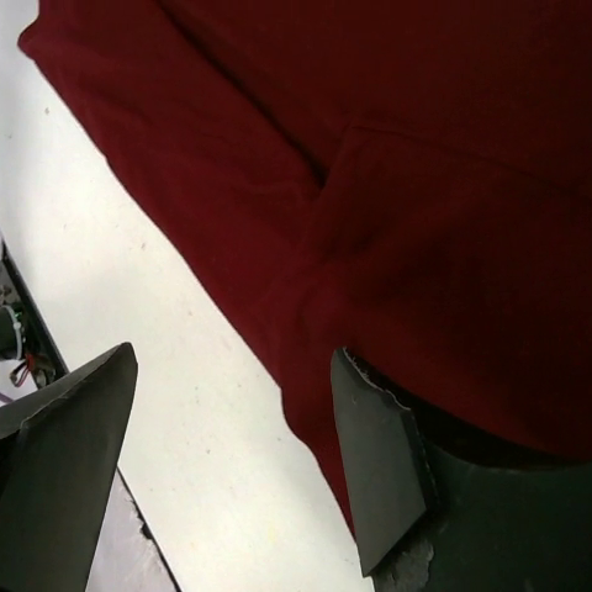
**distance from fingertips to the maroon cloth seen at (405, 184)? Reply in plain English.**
Distance is 0.089 meters.

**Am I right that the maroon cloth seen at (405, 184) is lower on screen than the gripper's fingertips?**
No.

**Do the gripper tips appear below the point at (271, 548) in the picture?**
No.

